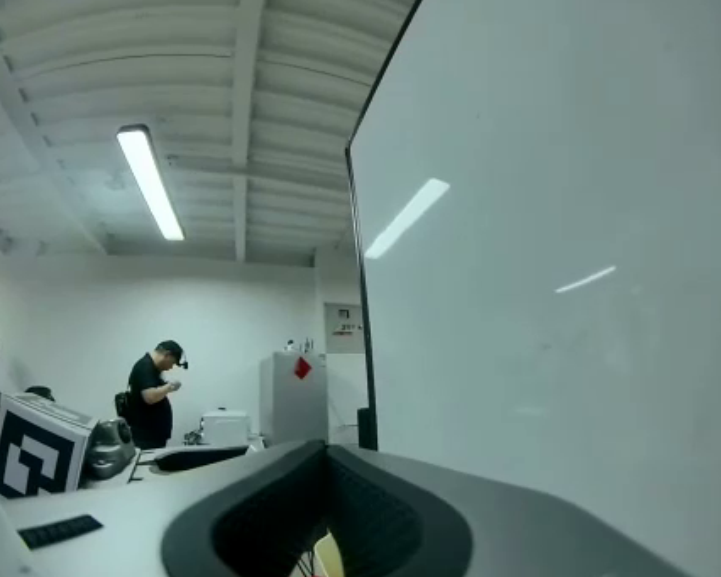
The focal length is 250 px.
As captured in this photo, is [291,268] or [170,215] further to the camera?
[291,268]

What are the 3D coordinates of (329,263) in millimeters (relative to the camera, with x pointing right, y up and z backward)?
(-360, 299, -2976)

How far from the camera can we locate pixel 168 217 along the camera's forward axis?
162.7 centimetres

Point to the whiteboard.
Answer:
(601,227)

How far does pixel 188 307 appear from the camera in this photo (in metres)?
2.326

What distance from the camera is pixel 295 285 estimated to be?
2878 mm

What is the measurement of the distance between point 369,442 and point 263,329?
2.452 meters

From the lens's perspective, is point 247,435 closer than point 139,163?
No

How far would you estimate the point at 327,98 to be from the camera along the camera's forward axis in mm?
1437

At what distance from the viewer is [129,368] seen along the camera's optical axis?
1864 millimetres

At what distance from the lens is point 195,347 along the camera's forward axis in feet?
7.269

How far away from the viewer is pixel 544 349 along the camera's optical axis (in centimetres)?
15.5

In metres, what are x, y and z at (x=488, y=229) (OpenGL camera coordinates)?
(0.108, 0.051, -0.209)

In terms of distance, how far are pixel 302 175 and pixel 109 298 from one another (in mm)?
2398

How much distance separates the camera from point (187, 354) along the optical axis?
2.160 m

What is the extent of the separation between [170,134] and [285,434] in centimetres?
242.5

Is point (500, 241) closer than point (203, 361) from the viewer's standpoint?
Yes

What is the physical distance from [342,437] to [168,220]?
2543 millimetres
